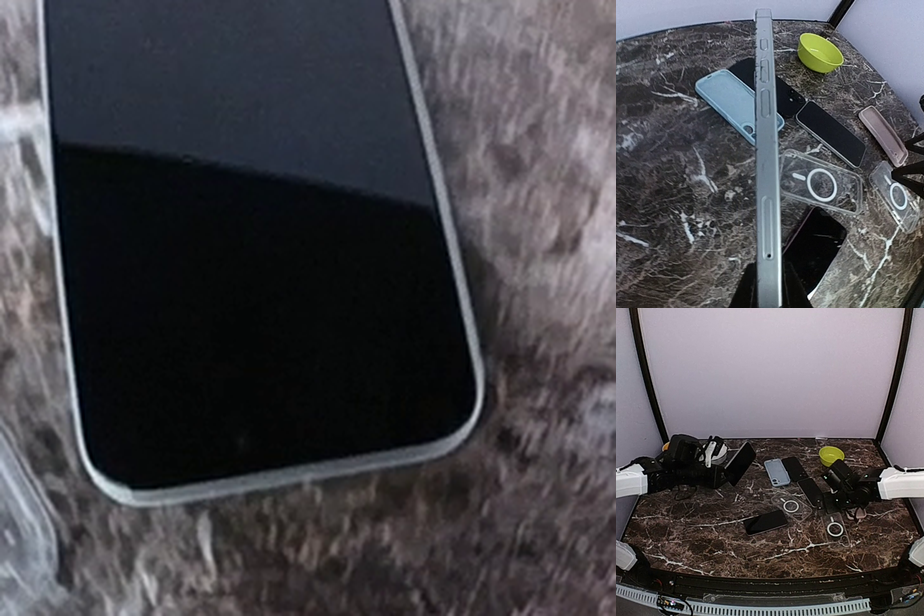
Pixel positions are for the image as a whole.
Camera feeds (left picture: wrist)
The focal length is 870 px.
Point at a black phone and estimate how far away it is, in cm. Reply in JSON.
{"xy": [252, 166], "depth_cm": 15.5}
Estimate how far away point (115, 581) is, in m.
0.15
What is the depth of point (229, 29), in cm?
15.8
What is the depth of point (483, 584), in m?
0.16
